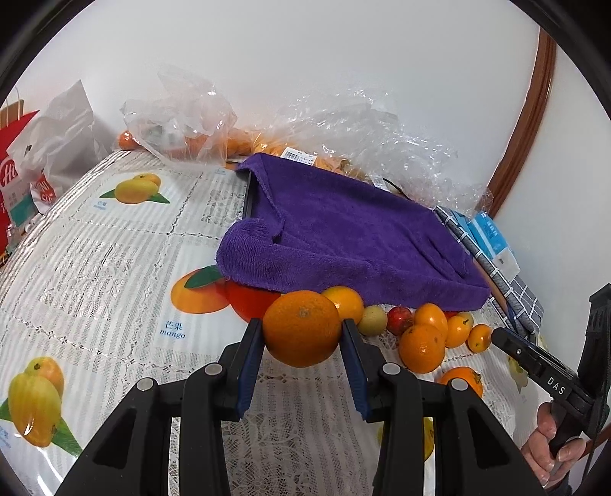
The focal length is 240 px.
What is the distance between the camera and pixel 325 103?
0.389 meters

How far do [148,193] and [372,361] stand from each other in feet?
0.873

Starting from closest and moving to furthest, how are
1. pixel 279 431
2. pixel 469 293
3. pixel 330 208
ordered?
pixel 279 431 < pixel 469 293 < pixel 330 208

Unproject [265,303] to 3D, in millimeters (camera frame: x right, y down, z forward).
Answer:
(-26, 29, 169)

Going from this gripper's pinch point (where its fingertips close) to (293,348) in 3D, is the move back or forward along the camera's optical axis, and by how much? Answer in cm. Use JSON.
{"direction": "back", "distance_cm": 2.6}

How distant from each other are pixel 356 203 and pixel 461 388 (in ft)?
1.078

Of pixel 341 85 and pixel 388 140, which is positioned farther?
pixel 388 140

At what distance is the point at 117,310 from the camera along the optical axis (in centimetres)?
11.9

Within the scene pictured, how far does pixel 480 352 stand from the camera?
20.6cm

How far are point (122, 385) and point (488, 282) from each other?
1.527 ft

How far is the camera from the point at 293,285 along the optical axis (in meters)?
0.170

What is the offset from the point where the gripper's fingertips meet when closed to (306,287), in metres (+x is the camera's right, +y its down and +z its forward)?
(0.004, -0.018, 0.041)

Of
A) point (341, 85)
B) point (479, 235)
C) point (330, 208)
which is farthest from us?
point (479, 235)

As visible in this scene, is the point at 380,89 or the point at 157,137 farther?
the point at 380,89

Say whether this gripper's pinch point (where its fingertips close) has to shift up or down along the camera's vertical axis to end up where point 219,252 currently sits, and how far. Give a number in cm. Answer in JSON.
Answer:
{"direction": "up", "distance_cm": 4.3}

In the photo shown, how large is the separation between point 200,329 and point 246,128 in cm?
39.2

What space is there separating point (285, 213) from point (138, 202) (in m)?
0.166

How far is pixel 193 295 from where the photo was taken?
0.499ft

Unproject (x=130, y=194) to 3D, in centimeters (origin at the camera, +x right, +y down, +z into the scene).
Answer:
(-19.0, -7.7, 20.2)

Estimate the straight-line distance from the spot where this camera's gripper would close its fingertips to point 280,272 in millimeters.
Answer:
47

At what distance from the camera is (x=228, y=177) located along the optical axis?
29.4 cm

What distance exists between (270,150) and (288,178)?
0.106m

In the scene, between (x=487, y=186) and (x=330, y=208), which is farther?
(x=487, y=186)

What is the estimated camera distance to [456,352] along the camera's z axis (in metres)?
0.195

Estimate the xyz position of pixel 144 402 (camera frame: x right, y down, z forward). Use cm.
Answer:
(-5.1, 4.5, 5.3)

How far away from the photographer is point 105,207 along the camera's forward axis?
0.576 feet

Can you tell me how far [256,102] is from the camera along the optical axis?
372 mm
